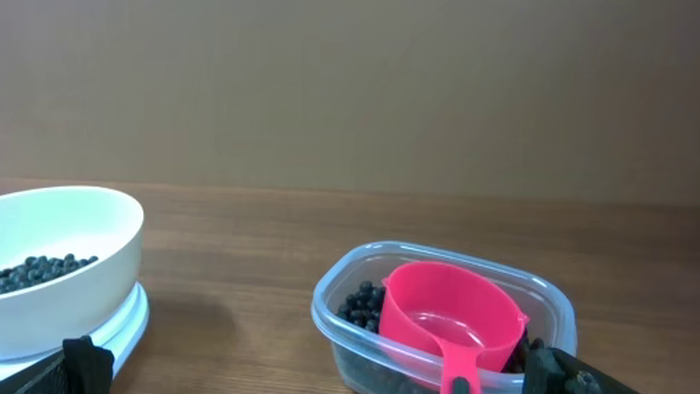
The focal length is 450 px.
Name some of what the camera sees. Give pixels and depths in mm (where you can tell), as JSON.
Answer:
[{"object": "scoop", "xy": [450, 329]}, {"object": "bowl", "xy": [13, 265], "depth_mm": 358}, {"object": "plain brown wall", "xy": [322, 64], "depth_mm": 568}]

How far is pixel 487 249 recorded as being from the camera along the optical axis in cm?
50.7

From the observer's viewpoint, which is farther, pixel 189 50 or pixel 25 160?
pixel 25 160

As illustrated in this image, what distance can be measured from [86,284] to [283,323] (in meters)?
0.164

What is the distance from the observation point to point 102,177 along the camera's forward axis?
0.650 meters

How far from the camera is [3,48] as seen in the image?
57.3cm

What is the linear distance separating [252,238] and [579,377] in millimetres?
455

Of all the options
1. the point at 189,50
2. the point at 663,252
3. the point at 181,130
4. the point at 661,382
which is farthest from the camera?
the point at 181,130

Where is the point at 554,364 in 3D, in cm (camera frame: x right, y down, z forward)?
(4.0, 3.3, 9.2)

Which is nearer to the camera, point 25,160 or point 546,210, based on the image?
point 546,210

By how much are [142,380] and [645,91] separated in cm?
62.0

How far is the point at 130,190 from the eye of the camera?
2.045 feet

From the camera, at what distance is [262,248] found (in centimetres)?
49.3

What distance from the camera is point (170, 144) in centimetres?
62.2

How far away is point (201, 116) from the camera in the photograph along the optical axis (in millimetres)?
603

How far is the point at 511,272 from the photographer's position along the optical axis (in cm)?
33.8

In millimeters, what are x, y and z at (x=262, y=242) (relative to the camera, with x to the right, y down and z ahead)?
(-99, 52, 502)

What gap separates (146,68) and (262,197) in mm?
228
